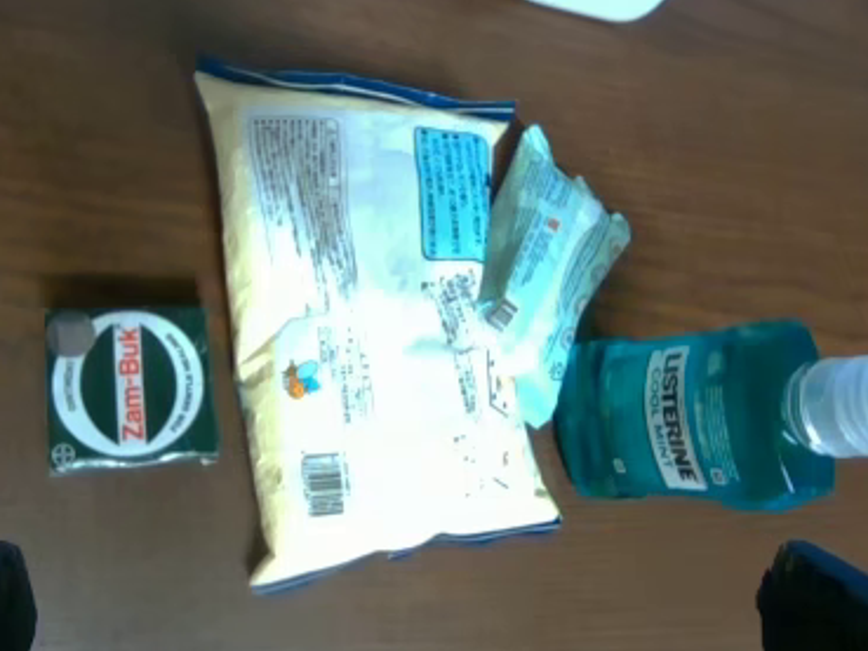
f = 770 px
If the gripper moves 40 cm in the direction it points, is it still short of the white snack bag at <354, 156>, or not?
No
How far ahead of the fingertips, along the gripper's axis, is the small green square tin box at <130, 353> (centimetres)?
18.6 cm
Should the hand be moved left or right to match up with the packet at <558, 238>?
Right
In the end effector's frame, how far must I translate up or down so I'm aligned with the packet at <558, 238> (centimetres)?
5.3 cm down
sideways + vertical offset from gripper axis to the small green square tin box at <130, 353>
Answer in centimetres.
9.9 cm left and 6.9 cm down
